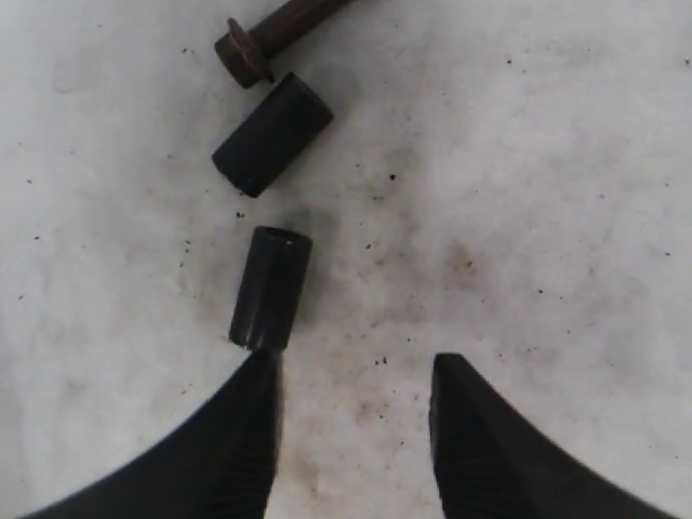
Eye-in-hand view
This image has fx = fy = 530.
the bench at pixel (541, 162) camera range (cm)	15.2
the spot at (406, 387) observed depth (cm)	16.4
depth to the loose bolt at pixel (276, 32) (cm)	14.8
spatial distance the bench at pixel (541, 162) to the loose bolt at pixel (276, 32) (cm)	8.3
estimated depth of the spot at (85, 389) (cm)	17.7
